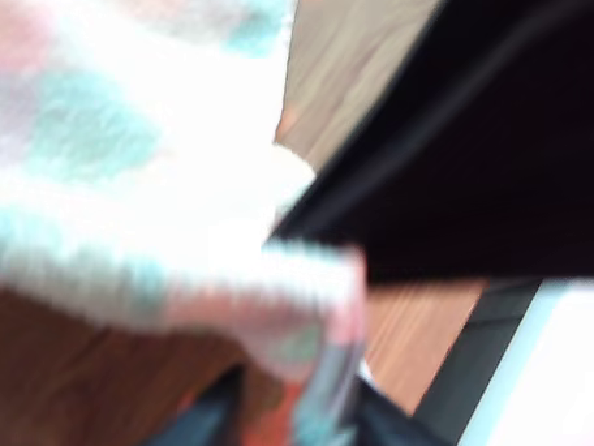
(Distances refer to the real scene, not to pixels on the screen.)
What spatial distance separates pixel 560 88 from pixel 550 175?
14mm

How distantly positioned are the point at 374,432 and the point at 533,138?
5.2cm

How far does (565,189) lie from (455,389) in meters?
0.167

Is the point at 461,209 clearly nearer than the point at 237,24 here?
Yes

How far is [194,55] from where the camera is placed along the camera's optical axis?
22.1cm

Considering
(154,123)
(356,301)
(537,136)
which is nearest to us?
(537,136)

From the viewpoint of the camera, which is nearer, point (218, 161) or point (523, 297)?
point (218, 161)

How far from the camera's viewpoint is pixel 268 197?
0.214 metres

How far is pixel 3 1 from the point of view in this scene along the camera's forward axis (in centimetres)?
19.9

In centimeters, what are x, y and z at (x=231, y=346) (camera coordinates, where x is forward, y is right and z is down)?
(21.1, -2.4, 4.5)

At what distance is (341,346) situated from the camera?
0.102 meters

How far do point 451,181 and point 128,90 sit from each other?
0.147 meters

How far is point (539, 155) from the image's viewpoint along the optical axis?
0.082 metres

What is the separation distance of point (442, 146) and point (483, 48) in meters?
0.030

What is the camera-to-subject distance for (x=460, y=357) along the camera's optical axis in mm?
240

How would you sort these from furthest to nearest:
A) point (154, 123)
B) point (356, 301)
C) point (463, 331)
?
point (463, 331) > point (154, 123) > point (356, 301)

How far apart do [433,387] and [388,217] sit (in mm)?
161

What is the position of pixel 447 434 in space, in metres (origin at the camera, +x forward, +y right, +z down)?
(0.234, 0.060, 0.084)

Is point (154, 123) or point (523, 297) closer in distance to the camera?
point (154, 123)

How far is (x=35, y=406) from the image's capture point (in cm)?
19.2

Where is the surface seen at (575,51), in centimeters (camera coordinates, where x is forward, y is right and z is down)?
(7.2, 3.2, -2.0)

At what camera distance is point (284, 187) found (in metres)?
0.217

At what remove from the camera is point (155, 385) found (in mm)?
203
